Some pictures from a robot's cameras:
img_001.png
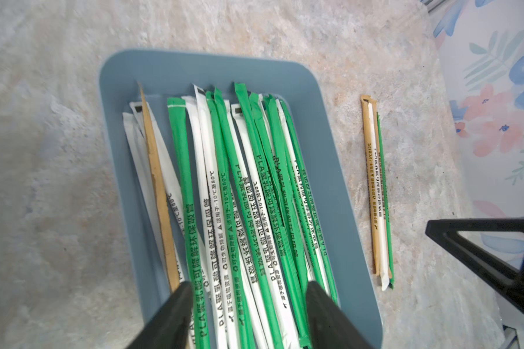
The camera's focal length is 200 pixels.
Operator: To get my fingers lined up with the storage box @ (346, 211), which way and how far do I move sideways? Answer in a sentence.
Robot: The left/right gap between the gripper fingers and the storage box @ (346, 211) measures 3.6 inches to the right.
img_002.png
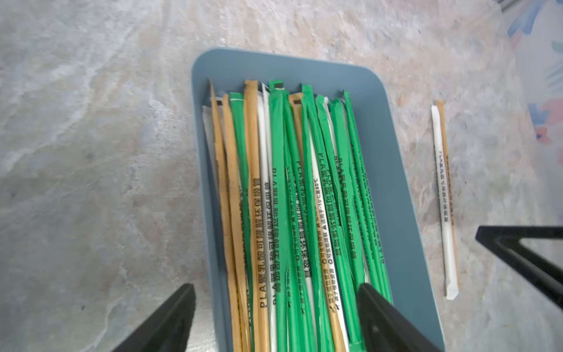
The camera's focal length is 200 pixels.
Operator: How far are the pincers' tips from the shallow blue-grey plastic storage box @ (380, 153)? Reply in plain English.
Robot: Distance from the fingertips to the shallow blue-grey plastic storage box @ (380, 153): 6.7 inches.
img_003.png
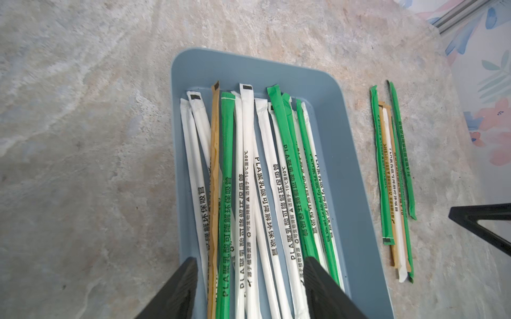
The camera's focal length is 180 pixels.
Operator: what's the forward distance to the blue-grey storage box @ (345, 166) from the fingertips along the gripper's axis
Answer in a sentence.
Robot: In the pointing direction, the distance still to close between the jaws and the blue-grey storage box @ (345, 166) is 4.6 inches.
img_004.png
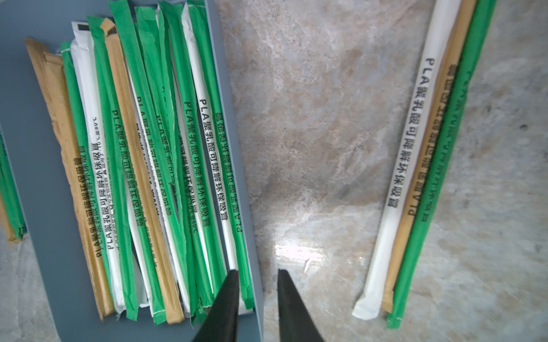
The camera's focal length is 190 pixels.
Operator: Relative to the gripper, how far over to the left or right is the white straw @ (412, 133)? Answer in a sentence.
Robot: Taken left-right from the claw, the white straw @ (412, 133) is located 3.7 inches to the right.
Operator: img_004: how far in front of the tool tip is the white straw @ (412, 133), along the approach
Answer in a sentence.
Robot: Along the gripper's pointing direction, the white straw @ (412, 133) lies ahead of the fingertips by 2.4 inches.
